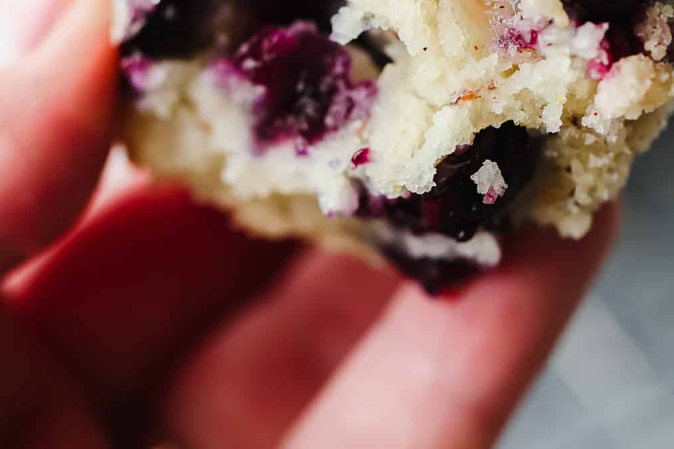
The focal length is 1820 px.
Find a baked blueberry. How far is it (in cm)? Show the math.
Pixel: (462, 189)
Endpoints: (395, 226), (538, 144)
Apparent size = sqrt((538 - 395)^2 + (226 - 144)^2) = 165 px
Physical size ≈ 1.3 cm
Distance from the camera = focal length * physical size / apparent size = 1820 * 1.3 / 165 = 14.3 cm
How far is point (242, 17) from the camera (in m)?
0.154
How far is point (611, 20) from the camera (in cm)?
13.7
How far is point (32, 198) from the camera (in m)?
0.156
